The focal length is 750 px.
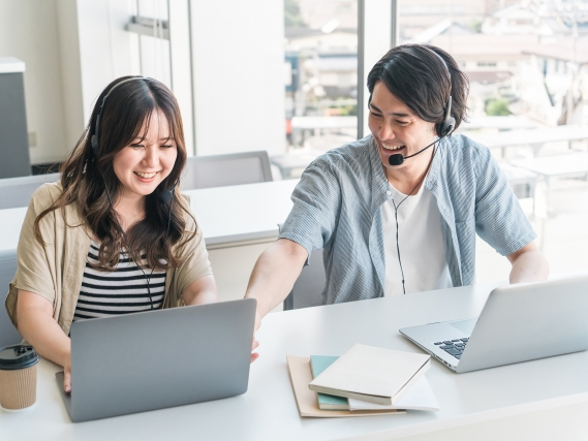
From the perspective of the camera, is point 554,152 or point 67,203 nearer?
point 67,203

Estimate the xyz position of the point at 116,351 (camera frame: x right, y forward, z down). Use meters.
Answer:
(-0.27, 1.13, 0.20)

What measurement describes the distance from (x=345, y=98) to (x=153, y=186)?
2714 mm

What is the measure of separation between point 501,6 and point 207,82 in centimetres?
181

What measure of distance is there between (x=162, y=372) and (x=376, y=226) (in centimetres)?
82

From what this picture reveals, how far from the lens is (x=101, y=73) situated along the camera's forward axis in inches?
211

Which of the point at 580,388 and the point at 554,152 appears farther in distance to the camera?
the point at 554,152

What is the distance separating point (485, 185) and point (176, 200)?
784mm

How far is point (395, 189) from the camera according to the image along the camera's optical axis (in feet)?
6.15

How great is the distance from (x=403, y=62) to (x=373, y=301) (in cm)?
55

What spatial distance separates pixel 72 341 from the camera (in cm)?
111

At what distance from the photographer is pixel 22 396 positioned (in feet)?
3.96

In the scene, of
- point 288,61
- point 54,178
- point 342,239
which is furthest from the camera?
point 288,61

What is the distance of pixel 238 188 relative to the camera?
2.84 meters

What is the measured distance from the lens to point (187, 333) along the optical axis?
117 centimetres

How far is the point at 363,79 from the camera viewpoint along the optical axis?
141 inches

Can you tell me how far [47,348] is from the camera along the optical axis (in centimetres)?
144

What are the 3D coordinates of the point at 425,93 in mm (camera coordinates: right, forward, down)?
(299, 1708, -289)

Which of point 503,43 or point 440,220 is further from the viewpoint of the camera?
point 503,43

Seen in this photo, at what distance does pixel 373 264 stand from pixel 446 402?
2.04 feet

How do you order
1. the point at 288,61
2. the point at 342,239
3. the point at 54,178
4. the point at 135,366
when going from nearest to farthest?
the point at 135,366 → the point at 342,239 → the point at 54,178 → the point at 288,61

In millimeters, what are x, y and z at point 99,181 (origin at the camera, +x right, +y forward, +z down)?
(-431, 1655, -87)

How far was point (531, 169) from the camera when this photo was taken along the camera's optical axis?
330 cm
